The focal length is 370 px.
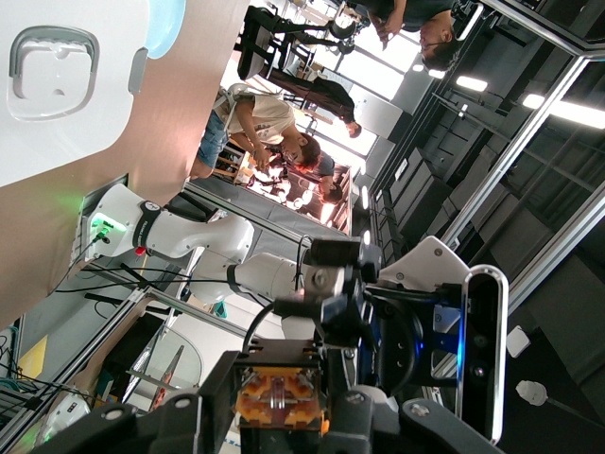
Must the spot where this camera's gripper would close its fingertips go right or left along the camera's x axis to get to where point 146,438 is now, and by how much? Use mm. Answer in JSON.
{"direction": "left", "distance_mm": 36}

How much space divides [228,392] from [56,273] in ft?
3.206

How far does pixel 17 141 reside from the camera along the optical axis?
0.375 m

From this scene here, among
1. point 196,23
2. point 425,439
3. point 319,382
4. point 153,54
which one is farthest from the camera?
point 196,23

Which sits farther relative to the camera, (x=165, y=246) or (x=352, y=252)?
(x=165, y=246)

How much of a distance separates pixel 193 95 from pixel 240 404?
1292 mm

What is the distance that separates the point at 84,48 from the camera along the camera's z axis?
1.332 feet

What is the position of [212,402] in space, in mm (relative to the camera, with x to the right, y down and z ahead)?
(-31, 57, 121)

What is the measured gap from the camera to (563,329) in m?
2.409

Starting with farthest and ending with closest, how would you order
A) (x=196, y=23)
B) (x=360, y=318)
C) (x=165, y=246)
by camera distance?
1. (x=196, y=23)
2. (x=165, y=246)
3. (x=360, y=318)

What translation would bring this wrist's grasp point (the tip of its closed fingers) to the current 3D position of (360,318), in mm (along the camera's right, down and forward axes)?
(42, -12, 49)

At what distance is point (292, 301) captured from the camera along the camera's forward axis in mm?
196

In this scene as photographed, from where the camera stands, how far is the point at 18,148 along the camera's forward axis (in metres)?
0.381

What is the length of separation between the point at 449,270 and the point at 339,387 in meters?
0.262

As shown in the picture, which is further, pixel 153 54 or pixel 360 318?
pixel 153 54

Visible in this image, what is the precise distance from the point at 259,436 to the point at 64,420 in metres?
1.579

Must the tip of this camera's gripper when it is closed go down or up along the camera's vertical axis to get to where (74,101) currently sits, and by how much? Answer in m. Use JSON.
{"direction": "up", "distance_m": 0.215}

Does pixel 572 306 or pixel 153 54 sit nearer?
pixel 153 54

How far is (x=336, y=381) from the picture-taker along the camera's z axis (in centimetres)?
13.0

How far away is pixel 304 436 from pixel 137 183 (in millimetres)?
1152

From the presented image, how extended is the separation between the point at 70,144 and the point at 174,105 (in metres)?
0.764

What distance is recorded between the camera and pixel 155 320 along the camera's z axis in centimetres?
199.5

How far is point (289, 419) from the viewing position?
155 mm

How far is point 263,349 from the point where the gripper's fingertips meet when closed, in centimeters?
2.3

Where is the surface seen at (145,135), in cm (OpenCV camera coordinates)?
(-46.1, -27.4, 104.8)

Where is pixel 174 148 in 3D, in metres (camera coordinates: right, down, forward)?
(-0.482, -0.302, 1.343)

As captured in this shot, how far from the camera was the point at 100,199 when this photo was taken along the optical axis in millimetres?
959
